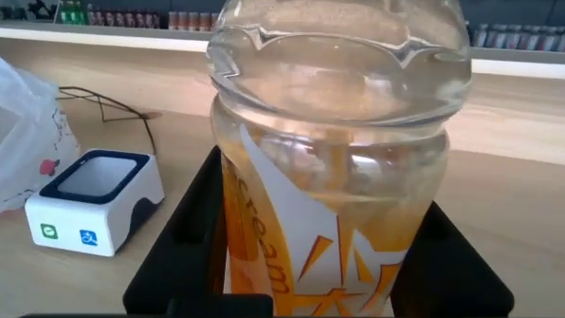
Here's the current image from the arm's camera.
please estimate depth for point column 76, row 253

Roughly 347 mm.

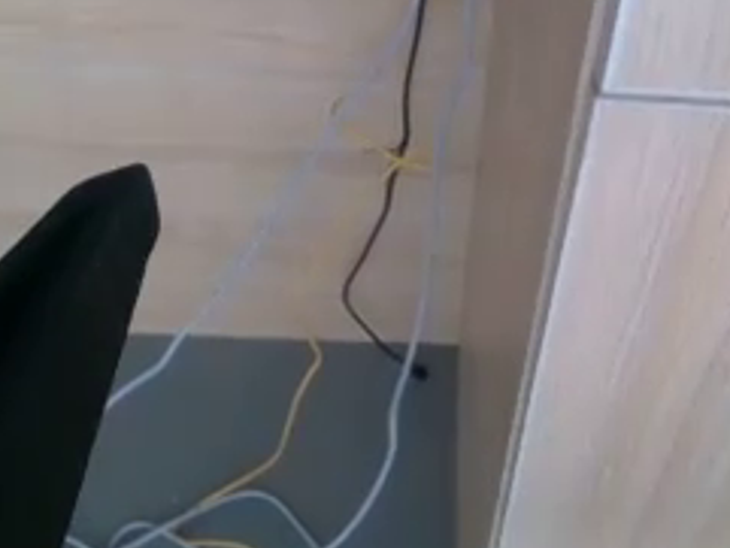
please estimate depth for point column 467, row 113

Roughly 996 mm.

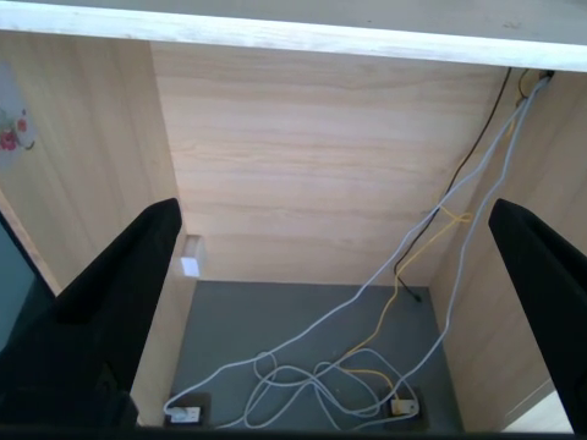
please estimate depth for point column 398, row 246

Roughly 1133 mm.

